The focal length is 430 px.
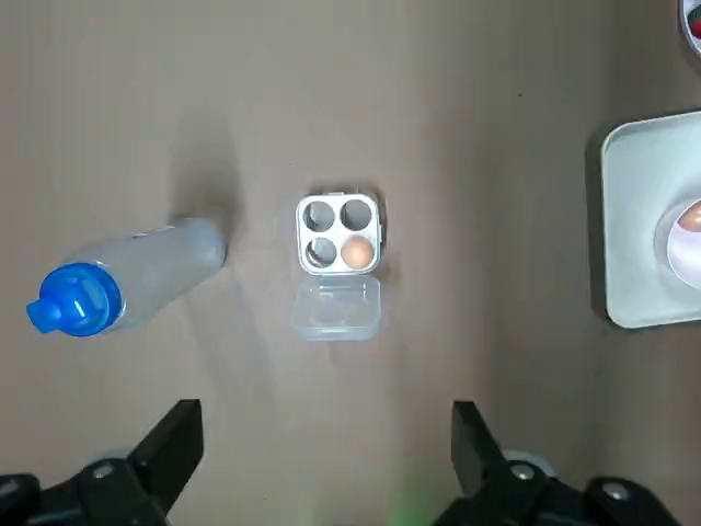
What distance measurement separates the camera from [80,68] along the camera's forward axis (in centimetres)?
54.2

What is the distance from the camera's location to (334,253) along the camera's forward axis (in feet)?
1.836

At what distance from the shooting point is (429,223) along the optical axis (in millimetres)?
562

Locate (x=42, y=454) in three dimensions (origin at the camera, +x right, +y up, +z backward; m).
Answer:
(-0.495, -0.295, -0.672)

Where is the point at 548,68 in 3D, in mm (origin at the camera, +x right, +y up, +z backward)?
(238, 244, -513)

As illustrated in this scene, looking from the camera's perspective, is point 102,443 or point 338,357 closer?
point 338,357

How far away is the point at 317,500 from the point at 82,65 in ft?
2.299

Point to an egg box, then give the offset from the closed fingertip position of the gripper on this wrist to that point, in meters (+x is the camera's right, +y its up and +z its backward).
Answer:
(338,232), offset (-0.009, 0.097, -0.388)

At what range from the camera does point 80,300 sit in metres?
0.346

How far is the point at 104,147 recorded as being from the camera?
1.846 ft

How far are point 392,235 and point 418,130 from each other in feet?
0.448

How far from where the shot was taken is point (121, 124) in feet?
1.819

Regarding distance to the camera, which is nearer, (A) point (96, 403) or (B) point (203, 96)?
(B) point (203, 96)

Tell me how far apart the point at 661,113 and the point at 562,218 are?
167 millimetres

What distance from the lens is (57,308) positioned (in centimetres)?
34.2

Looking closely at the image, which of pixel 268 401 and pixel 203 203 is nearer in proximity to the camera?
pixel 203 203

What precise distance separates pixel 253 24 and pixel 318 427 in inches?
21.94

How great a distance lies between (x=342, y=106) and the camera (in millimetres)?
535

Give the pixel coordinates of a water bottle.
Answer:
(133, 278)
